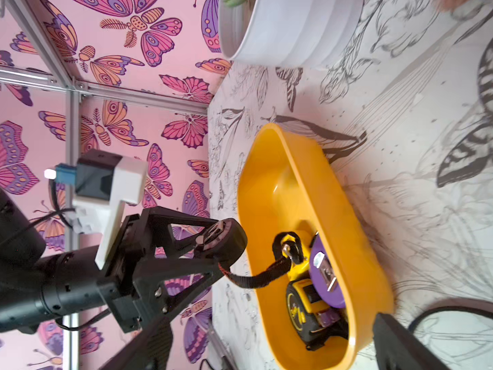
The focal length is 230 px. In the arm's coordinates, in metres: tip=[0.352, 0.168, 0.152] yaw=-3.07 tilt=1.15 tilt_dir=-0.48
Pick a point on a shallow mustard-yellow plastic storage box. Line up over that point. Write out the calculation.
Shallow mustard-yellow plastic storage box: at (290, 193)
Going straight down, the gripper lands at: (452, 280)
Offset right in the picture ≈ -0.205 m
Offset up in the picture ≈ 0.067 m
Picture right, in the arm's axes = (cos(yaw), sin(yaw)) = (cos(-3.07), sin(-3.07)) = (-0.997, -0.072)
Picture up, in the arm's axes = (-sin(yaw), cos(yaw)) = (0.072, -0.997)
Move = offset right · picture right + offset up · picture up = -0.205 · (-0.997, -0.072) + 0.067 · (0.072, -0.997) = (0.209, -0.052) m
Goal = tip + move = (0.352, 0.168) + (0.209, -0.052) = (0.561, 0.116) m
Length of the move = √(0.209² + (-0.052)²) = 0.215 m
Lined up before moving (within 0.02 m)? 0.215 ≥ 0.02, so no
